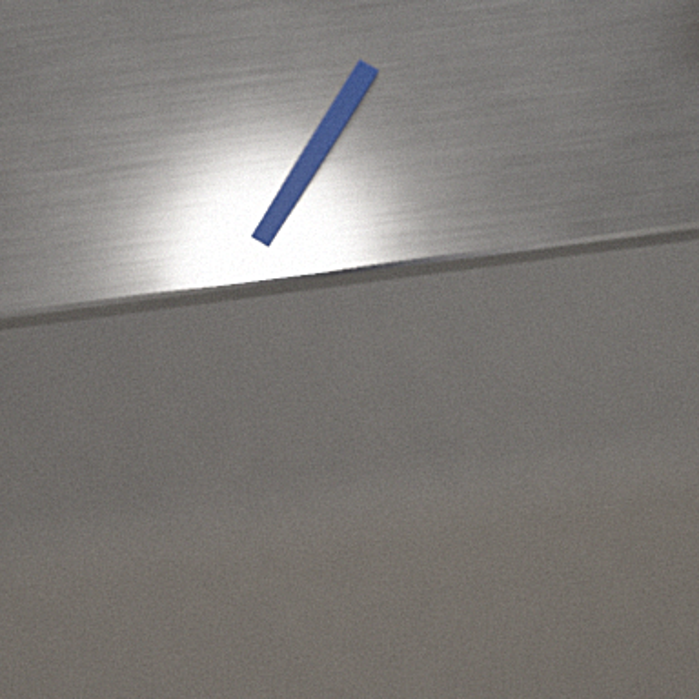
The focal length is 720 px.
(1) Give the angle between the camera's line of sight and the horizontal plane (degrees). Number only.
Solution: 85
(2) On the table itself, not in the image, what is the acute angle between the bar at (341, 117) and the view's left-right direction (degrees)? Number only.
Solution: 59
